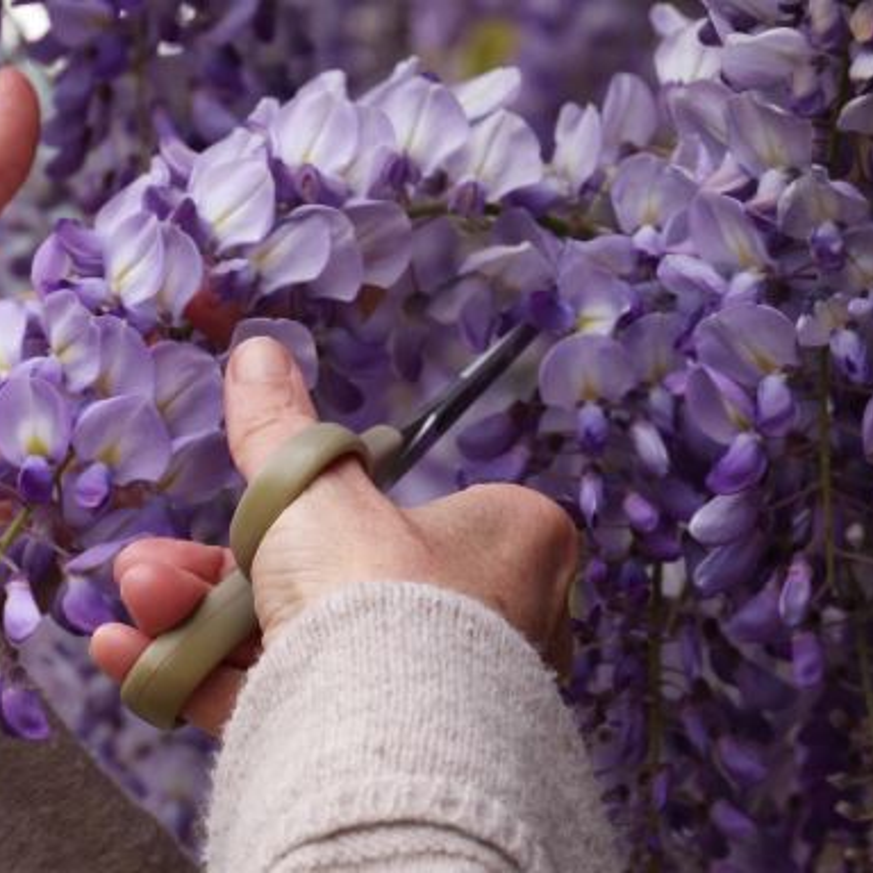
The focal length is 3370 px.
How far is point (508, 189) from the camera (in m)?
0.955
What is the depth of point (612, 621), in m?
0.935
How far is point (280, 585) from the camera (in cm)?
82.7
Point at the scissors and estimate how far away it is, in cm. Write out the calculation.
Location: (271, 501)
Edge pixels: (126, 701), (521, 323)
Span in the image = sqrt((521 - 126)**2 + (701 - 323)**2) = 547 px
True span ~ 13.8 cm
Depth = focal length * true span / span in the image = 3370 * 13.8 / 547 = 85.0 cm
